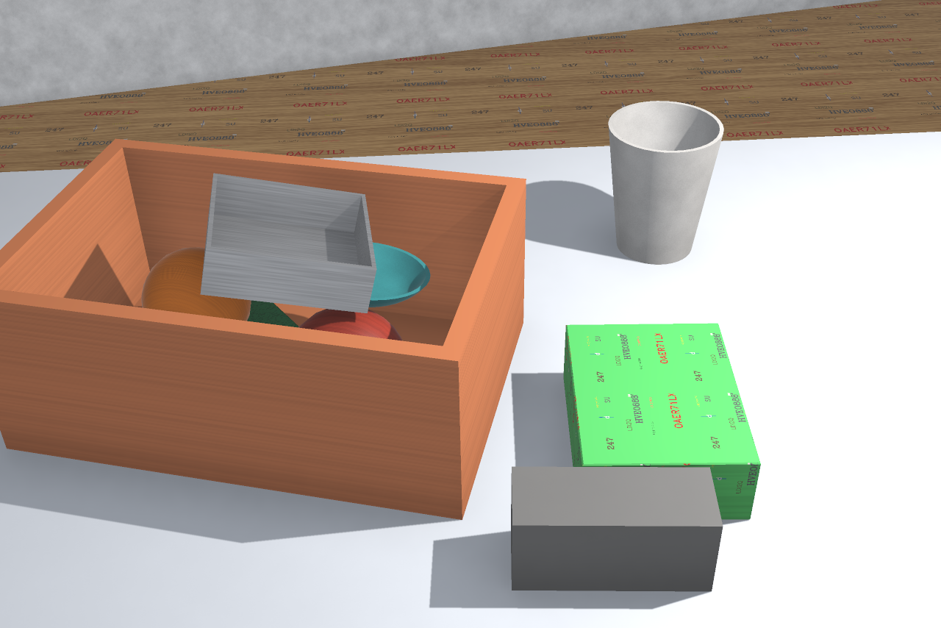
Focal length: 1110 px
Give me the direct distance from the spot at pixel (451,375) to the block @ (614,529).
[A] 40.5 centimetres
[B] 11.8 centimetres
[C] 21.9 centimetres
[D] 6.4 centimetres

B

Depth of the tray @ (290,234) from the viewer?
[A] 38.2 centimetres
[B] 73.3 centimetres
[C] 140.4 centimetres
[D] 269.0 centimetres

B

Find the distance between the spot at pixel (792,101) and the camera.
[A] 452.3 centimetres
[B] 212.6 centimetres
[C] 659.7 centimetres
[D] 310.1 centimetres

D

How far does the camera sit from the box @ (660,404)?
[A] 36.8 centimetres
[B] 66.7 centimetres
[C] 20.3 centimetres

B

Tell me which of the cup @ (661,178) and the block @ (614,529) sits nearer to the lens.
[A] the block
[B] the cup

A

